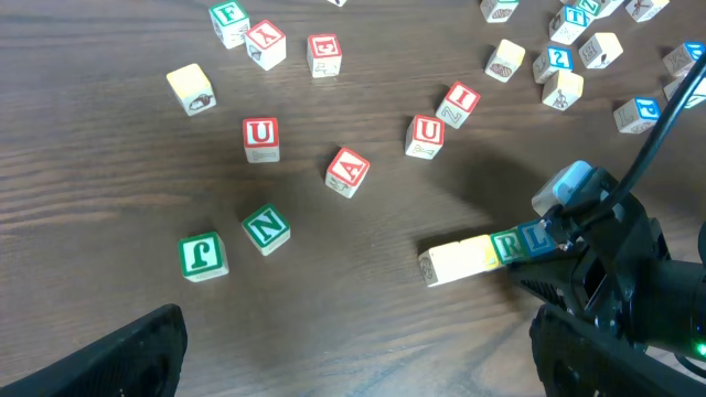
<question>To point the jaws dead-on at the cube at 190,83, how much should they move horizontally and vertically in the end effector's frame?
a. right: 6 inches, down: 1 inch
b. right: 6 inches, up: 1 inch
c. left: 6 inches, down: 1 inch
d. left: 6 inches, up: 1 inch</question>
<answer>d.</answer>
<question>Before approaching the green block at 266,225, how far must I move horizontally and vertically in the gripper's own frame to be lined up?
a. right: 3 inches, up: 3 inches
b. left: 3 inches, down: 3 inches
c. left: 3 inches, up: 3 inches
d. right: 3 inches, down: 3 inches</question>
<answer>b.</answer>
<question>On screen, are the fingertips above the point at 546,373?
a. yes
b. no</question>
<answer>a.</answer>
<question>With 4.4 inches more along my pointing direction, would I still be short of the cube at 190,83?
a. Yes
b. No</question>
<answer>a.</answer>
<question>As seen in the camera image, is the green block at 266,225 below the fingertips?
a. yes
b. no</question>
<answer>b.</answer>
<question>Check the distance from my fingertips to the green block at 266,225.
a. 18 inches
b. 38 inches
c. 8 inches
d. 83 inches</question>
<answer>c.</answer>
